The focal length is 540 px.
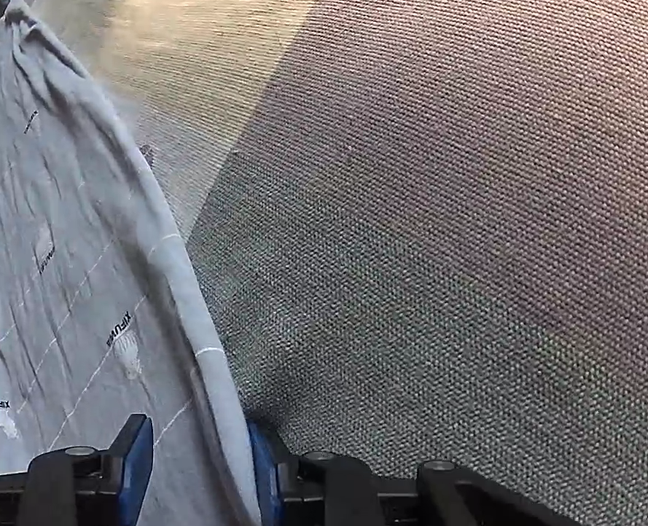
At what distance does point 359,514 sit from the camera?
79 millimetres

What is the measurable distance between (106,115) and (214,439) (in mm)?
178

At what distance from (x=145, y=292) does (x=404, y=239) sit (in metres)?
0.106

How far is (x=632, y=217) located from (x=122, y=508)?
133mm

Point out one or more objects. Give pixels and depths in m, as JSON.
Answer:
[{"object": "trousers", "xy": [71, 256], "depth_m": 0.246}]

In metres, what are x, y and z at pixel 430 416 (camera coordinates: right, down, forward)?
(0.029, 0.039, 0.136)

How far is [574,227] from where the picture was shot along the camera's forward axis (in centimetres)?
12.9

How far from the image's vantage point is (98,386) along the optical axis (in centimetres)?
20.0

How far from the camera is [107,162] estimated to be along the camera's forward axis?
24.6 centimetres

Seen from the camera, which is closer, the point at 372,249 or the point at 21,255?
the point at 372,249

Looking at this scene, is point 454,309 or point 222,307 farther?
point 222,307

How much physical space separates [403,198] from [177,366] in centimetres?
9.2

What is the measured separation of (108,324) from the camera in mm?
213

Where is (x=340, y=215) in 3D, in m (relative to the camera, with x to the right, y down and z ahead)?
(0.005, -0.015, 0.167)

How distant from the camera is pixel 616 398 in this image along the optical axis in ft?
0.371

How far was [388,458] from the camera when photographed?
138mm

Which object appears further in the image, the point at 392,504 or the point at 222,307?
the point at 222,307

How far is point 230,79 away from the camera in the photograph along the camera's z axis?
0.211m
